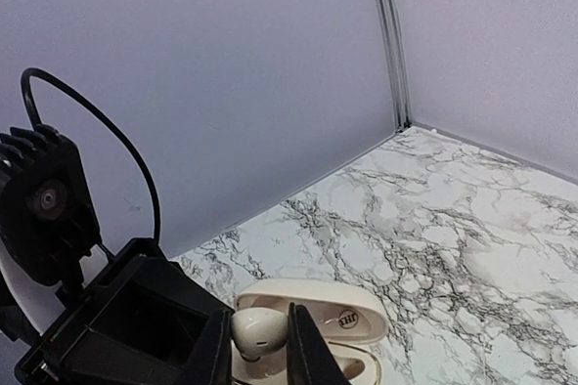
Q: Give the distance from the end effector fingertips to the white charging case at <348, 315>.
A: approximately 2.8 cm
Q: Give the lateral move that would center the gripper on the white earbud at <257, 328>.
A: left 0.1 cm
